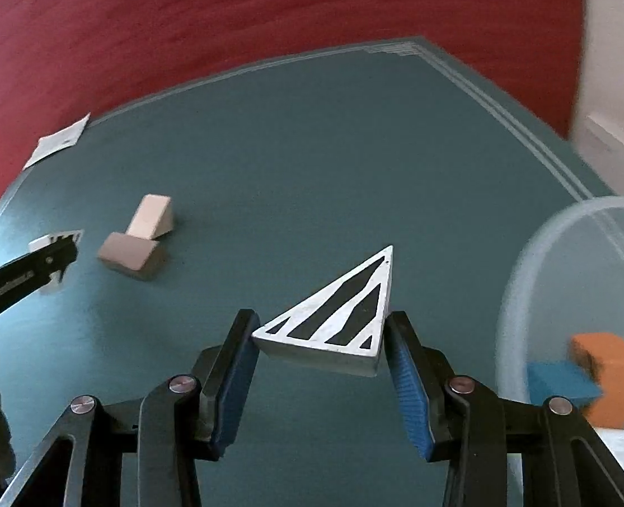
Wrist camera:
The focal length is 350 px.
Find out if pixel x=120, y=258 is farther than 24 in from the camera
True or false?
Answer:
false
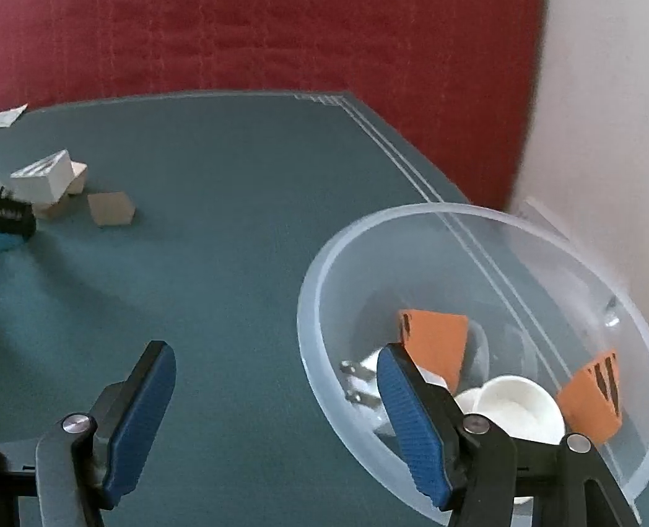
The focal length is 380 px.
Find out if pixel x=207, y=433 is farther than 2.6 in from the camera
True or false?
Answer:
true
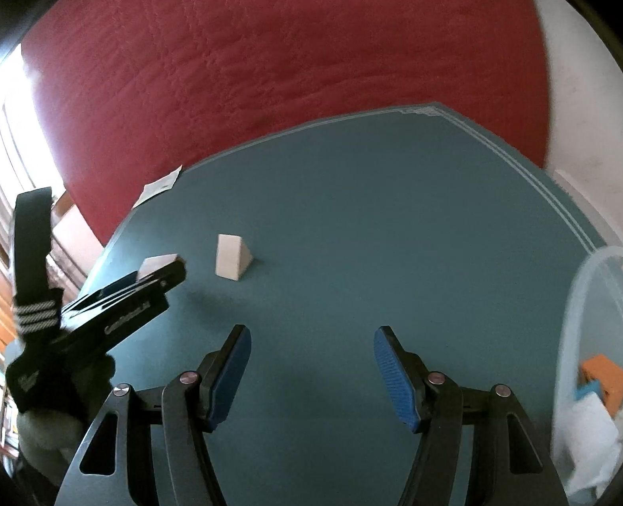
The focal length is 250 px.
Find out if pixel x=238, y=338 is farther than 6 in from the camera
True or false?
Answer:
false
